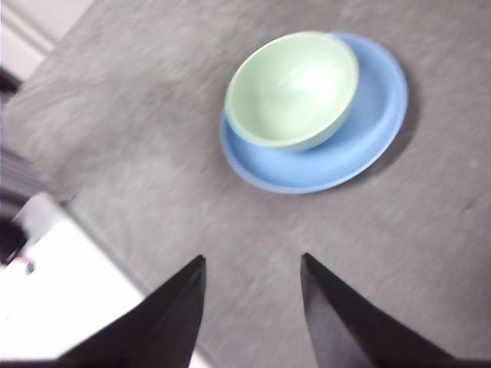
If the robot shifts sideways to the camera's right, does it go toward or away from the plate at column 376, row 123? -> toward
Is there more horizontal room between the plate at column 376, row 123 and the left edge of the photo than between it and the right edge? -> yes
